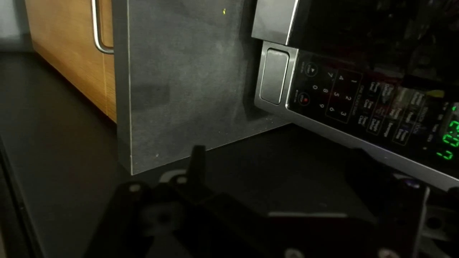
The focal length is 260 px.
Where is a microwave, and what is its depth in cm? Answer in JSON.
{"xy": [359, 74], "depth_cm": 26.7}
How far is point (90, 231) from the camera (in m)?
0.265
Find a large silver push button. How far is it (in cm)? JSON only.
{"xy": [276, 63], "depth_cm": 32.9}
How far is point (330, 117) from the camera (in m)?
0.298
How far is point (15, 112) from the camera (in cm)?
50.3
